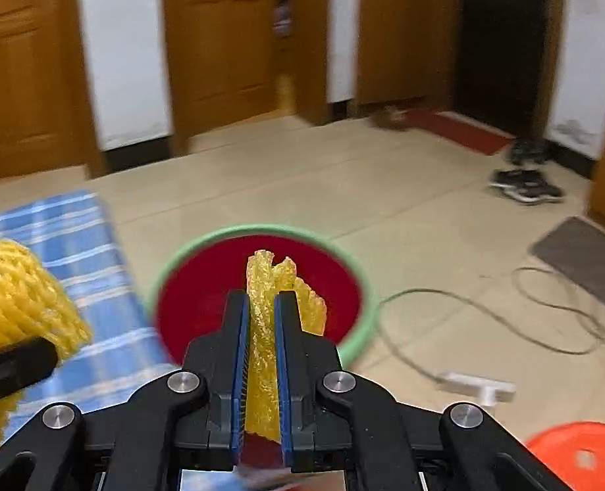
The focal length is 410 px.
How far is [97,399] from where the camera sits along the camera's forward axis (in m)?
0.274

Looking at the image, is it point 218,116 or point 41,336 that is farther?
point 218,116

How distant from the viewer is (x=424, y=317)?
109.9 centimetres

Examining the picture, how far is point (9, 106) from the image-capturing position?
1.528 meters

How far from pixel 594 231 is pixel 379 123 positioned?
4.641 feet

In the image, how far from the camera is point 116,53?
1.497 m

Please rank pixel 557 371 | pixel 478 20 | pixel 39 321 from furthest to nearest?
pixel 478 20
pixel 557 371
pixel 39 321

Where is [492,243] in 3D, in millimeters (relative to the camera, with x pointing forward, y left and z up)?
(1388, -702, -8)

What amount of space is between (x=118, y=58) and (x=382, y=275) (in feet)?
4.625

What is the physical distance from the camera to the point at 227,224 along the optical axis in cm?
146.8

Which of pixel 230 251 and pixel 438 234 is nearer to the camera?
pixel 230 251

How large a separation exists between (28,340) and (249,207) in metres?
1.464

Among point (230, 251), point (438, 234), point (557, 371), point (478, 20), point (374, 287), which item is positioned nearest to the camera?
point (230, 251)

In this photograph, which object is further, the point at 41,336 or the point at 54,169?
the point at 54,169

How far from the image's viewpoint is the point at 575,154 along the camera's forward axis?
1893 mm

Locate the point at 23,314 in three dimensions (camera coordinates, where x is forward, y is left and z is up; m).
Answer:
(0.123, 0.101, -0.029)

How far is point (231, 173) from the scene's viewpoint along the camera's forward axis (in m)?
1.796

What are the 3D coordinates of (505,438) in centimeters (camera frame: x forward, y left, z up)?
(6.1, -3.7, -3.6)

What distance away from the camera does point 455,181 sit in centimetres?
179.2

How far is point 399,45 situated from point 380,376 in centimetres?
214.0

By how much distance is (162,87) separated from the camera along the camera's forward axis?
1702mm

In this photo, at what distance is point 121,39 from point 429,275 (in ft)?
5.105

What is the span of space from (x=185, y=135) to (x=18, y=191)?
907mm
